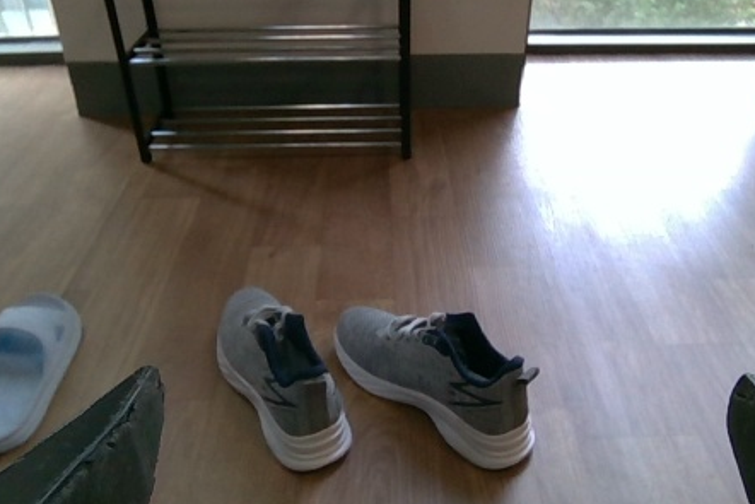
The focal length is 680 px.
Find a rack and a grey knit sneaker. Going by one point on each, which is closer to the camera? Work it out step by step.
Rack: at (374, 120), depth ≈ 144.2 cm
Grey knit sneaker: at (434, 363), depth ≈ 71.5 cm
Compare the depths: 71.5 < 144.2
Answer: grey knit sneaker
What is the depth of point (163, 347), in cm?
84.3
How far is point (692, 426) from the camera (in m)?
0.738
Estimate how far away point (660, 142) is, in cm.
133.4
